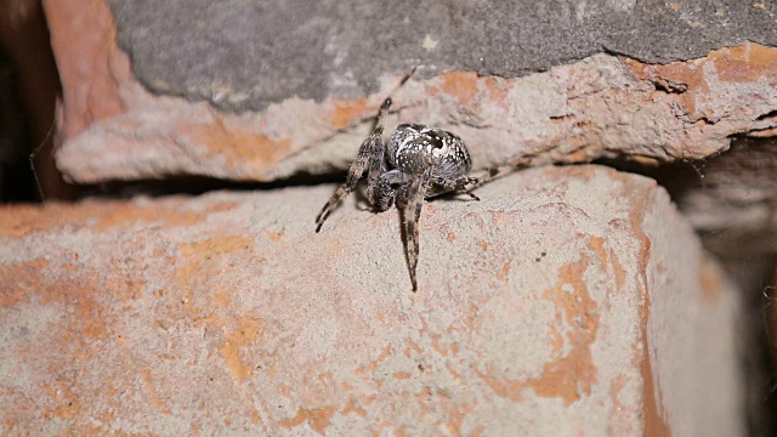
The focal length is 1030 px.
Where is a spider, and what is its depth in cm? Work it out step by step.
Pixel: (406, 176)
Endpoints: (316, 230), (461, 142)
Size in pixels = sqrt((461 - 316)**2 + (230 - 142)**2) = 170 px
Real size ~ 2.2 cm
Distance = focal length * real size / size in pixels = 1030 * 2.2 / 170 = 13.3 cm
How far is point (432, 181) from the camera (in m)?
0.14
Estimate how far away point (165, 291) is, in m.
0.13
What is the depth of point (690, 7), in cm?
12.1
